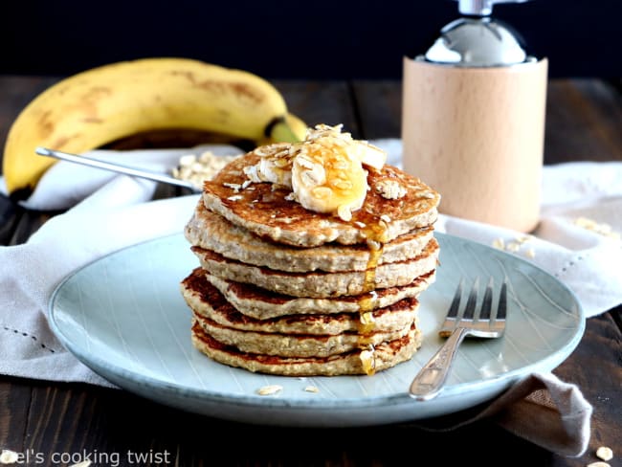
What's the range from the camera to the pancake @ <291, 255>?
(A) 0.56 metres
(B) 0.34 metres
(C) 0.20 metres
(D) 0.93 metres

(A) 0.56 metres

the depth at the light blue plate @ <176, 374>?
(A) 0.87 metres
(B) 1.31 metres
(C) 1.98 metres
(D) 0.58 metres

(D) 0.58 metres

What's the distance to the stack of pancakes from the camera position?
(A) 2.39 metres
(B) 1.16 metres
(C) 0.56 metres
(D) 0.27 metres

(C) 0.56 metres

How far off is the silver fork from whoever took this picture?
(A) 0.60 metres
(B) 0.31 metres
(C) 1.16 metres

(A) 0.60 metres

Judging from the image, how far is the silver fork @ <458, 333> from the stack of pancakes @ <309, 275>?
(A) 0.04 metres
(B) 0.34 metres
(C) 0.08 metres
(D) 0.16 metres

(C) 0.08 metres

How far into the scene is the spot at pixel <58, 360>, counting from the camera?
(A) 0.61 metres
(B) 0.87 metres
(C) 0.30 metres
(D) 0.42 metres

(A) 0.61 metres

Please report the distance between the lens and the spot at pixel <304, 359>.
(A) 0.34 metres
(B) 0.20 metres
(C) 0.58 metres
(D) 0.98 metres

(C) 0.58 metres

